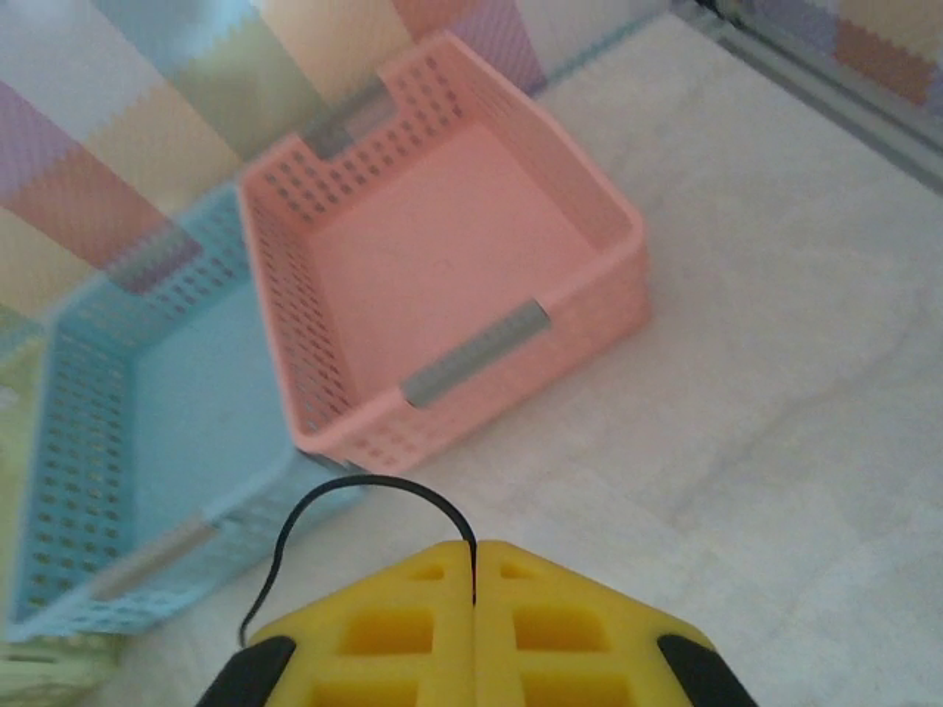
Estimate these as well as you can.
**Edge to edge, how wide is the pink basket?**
~21.0 centimeters

